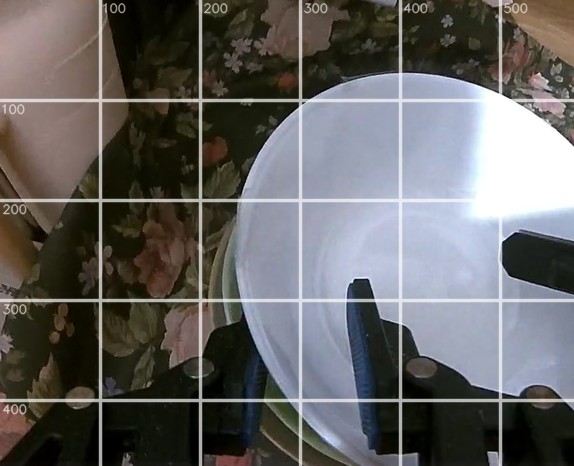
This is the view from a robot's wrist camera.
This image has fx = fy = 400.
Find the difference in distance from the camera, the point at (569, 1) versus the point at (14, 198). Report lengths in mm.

140 millimetres

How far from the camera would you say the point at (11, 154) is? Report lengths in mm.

148 millimetres

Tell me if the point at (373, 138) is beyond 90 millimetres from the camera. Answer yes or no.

yes

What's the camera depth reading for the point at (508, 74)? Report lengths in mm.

349 millimetres

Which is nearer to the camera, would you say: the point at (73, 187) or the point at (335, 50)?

the point at (73, 187)

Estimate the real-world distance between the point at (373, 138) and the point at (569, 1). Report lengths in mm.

423 millimetres

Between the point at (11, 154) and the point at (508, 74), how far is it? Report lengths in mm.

436 millimetres

